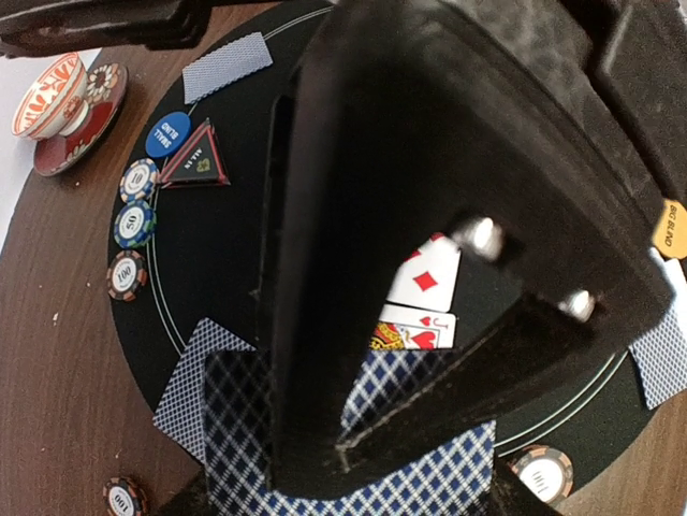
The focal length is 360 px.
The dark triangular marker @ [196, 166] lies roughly 241 mm from the fingertips.
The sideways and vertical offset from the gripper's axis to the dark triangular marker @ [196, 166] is 123 mm left and 54 mm up.
